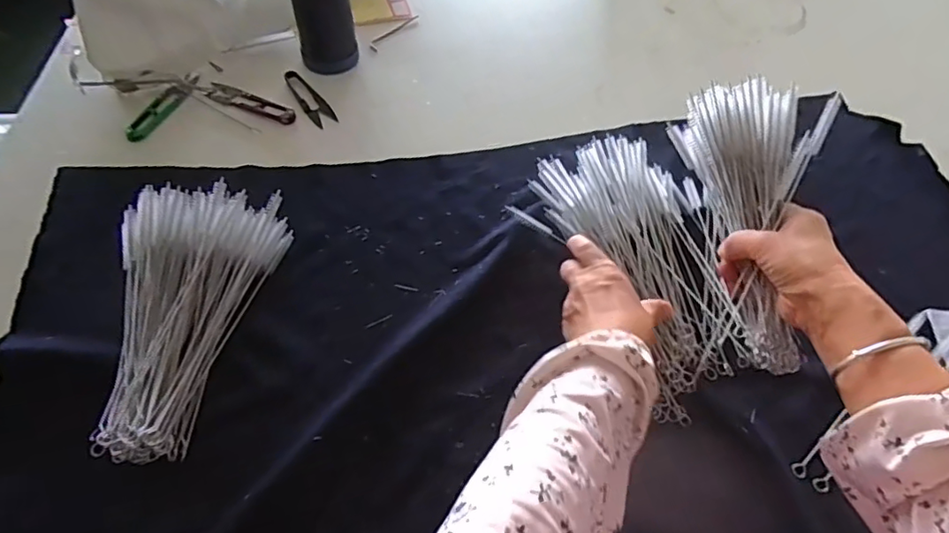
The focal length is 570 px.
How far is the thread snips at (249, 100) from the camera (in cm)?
65.6
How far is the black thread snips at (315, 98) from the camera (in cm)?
66.6
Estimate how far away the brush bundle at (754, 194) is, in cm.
47.0
